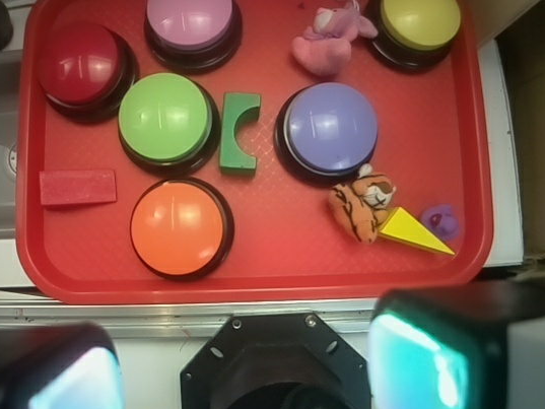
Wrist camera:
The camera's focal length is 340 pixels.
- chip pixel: No chip in view
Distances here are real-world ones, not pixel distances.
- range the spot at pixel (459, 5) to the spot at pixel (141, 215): 0.34 m
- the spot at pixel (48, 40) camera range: 0.28 m
